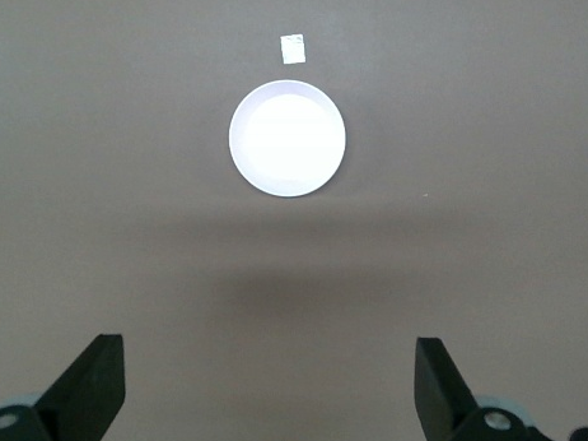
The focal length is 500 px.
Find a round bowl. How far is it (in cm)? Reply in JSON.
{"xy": [288, 138], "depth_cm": 54.2}
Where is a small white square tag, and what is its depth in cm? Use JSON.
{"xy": [295, 47], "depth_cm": 53.3}
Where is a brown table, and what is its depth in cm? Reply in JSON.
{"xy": [45, 1], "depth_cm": 53.3}
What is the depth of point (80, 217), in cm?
56.1
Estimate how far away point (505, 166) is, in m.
0.543
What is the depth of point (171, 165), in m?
0.552
